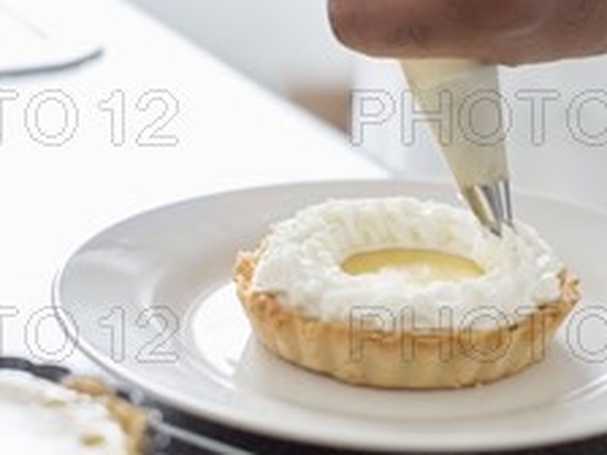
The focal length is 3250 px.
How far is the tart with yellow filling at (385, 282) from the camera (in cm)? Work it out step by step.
Edges: (234, 288), (579, 288)
Real size ≈ 9.4 cm
Apparent size = 579 - 234 = 345 px
Distance = focal length × real size / apparent size = 3250 × 9.4 / 345 = 88.6 cm
